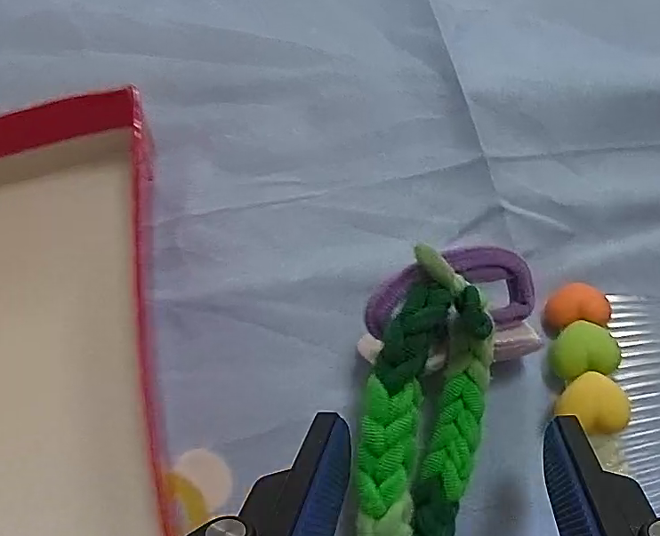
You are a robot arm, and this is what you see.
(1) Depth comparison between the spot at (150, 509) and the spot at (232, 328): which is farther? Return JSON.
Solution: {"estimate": "spot at (232, 328)"}
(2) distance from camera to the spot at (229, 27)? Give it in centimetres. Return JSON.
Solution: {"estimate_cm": 21.0}
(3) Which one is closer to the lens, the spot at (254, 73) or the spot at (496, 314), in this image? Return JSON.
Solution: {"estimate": "spot at (496, 314)"}
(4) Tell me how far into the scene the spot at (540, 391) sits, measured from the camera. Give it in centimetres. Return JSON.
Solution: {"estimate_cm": 14.5}
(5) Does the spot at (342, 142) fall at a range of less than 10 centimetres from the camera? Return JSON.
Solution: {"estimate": false}
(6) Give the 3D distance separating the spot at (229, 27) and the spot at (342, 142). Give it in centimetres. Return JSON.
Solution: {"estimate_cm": 7.8}
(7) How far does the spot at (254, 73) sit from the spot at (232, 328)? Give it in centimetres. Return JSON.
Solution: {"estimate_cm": 9.9}
